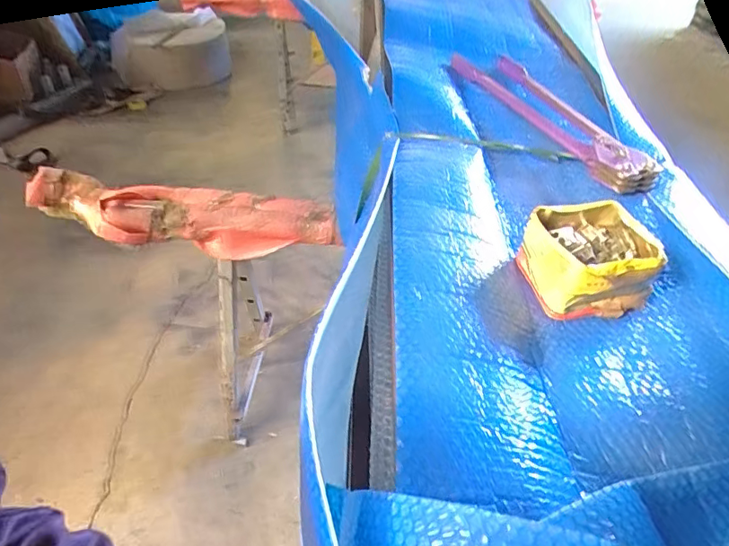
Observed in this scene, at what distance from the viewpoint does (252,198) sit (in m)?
1.04

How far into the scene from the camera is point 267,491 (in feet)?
4.12

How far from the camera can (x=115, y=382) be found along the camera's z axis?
1.40m

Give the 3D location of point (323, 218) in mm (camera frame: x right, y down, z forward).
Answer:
(-89, -118, 1100)

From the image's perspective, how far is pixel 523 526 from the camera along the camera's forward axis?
12.76 inches

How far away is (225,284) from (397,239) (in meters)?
0.68

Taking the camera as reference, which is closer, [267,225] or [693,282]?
[693,282]

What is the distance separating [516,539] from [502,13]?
119.5 centimetres

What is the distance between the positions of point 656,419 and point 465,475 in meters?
0.21

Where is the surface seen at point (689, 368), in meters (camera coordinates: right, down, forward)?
(0.332, 0.098, 0.518)

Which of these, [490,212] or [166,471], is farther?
[166,471]

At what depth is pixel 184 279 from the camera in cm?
162.6

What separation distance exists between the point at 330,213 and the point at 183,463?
754mm

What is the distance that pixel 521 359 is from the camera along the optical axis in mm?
492

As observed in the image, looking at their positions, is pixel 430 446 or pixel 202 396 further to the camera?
pixel 202 396

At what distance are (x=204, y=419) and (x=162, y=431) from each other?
0.11m

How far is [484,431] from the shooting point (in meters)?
0.42

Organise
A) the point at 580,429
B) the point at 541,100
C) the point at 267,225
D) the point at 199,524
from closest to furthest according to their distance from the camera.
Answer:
the point at 580,429 < the point at 541,100 < the point at 267,225 < the point at 199,524

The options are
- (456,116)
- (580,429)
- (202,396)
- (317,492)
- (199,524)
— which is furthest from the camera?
(202,396)

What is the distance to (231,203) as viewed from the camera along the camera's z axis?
3.442 feet

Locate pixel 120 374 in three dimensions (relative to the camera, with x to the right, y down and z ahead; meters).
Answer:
(-0.677, 0.283, 1.410)

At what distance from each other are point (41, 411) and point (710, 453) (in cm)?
150.3

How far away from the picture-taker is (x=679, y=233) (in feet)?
2.17
